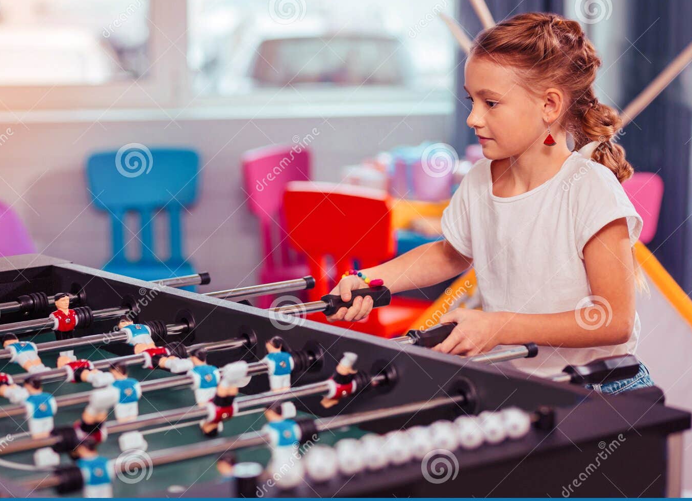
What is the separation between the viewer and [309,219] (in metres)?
3.18

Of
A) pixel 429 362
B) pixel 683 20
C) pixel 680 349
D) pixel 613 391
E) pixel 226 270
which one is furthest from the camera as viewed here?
pixel 226 270

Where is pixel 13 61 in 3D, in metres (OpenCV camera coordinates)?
(-1.52, -0.86, 4.52)

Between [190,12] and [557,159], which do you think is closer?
[557,159]

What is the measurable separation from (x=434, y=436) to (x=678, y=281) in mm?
3260

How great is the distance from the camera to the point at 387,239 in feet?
9.79

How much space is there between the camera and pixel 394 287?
6.47ft

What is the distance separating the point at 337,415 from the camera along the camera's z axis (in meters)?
1.32

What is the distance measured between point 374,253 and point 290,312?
4.64 ft

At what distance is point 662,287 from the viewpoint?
2.44 meters

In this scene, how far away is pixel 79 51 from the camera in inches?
181

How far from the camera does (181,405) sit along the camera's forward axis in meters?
1.36

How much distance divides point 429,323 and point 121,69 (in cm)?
258

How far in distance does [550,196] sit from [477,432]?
879mm

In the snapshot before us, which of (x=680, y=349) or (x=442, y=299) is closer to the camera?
(x=680, y=349)

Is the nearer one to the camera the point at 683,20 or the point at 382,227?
the point at 382,227

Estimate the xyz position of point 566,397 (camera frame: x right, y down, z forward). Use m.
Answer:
(0.25, 0.17, 1.11)

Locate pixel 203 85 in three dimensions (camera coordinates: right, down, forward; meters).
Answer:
(-0.68, -0.79, 4.72)

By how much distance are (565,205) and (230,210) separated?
291cm

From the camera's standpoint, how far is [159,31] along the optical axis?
4.59 meters

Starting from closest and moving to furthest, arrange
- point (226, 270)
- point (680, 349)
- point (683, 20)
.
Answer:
point (680, 349) → point (683, 20) → point (226, 270)

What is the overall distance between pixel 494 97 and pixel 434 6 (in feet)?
10.6

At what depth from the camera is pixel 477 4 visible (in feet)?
10.8
